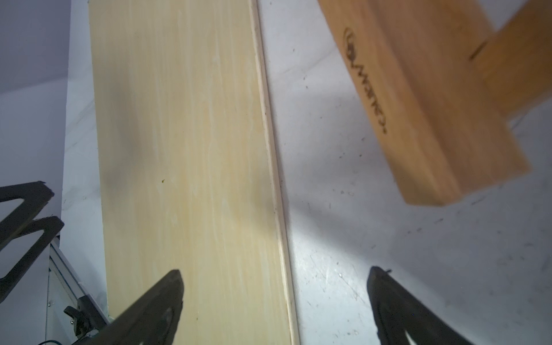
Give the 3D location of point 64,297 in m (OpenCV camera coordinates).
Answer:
(-0.420, 0.242, 0.390)

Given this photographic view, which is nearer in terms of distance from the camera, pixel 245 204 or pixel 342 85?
pixel 342 85

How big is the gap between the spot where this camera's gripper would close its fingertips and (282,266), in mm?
49

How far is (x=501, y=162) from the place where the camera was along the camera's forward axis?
55 mm

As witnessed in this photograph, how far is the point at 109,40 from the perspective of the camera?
11.02 inches

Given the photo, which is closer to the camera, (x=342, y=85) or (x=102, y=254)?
(x=342, y=85)

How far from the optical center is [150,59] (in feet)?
0.743

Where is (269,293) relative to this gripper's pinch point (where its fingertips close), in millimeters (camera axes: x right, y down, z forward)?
(-3, 38, 52)

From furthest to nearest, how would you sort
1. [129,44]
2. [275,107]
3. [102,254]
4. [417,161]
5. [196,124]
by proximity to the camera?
[102,254]
[129,44]
[196,124]
[275,107]
[417,161]

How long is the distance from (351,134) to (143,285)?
0.286 m

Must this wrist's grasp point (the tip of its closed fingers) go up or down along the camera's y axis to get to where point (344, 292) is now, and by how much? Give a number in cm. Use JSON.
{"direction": "down", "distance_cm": 2.2}

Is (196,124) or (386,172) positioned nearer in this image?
(386,172)

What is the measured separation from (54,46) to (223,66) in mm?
471

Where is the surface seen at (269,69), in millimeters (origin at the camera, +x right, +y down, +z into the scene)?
(-2, -71, 148)

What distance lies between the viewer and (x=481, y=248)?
9.1 cm

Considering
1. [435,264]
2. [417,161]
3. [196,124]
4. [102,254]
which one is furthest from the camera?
[102,254]

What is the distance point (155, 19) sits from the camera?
222 millimetres

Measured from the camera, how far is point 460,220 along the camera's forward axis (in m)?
0.094

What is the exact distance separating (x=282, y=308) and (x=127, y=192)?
0.238 meters

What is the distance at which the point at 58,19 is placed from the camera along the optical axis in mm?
377

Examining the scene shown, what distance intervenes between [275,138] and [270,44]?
2.62 inches

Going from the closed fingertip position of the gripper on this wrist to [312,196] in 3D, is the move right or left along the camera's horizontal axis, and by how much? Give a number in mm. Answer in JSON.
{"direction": "right", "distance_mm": 26}

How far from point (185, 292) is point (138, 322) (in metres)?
0.156

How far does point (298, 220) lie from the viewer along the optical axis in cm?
13.7

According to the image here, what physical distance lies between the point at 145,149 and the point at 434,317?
10.84 inches

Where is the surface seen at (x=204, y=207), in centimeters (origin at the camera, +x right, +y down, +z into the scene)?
(-6.5, 3.3, 18.3)

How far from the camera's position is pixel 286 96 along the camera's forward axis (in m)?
0.141
